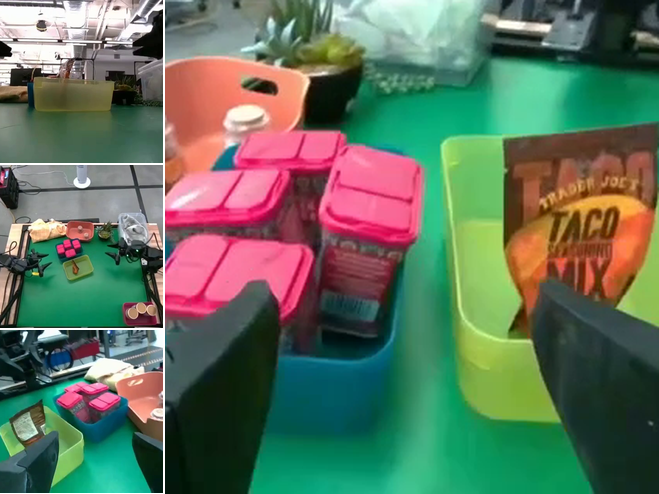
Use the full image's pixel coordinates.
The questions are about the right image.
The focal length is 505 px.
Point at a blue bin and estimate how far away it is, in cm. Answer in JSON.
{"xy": [353, 375], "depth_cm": 21.4}
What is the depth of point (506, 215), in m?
0.250
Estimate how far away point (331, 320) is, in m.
0.280
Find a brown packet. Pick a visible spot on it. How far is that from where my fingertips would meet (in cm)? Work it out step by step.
Where the fingertips would meet: at (404, 307), depth ≈ 11.0 cm
Brown packet: at (579, 230), depth ≈ 25.1 cm
Forward = object depth - fingertip depth = 25.1 - 11.0 = 14.1 cm
Right of the fingertips ≈ 10.1 cm
Down from the fingertips ≈ -1.3 cm
Total distance = √(forward² + right² + down²) = √(14.1² + 10.1² + (-1.3)²) = 17.4 cm
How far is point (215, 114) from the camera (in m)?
0.484
